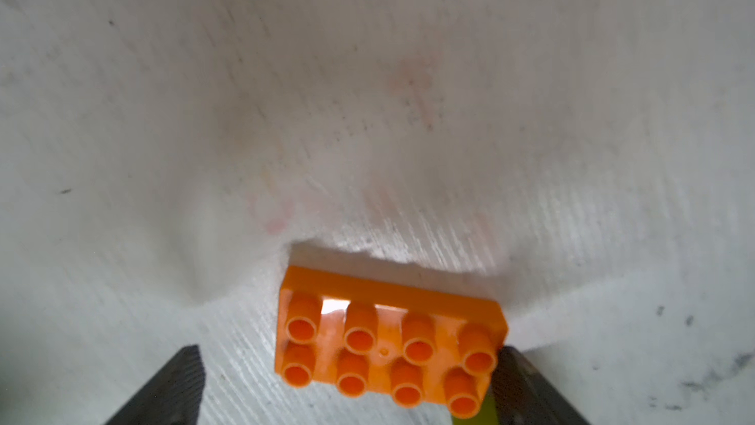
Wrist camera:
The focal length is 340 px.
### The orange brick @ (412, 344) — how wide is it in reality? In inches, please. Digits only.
1.2

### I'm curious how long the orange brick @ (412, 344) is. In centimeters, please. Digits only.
6.1

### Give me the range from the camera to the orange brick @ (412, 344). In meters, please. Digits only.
0.098

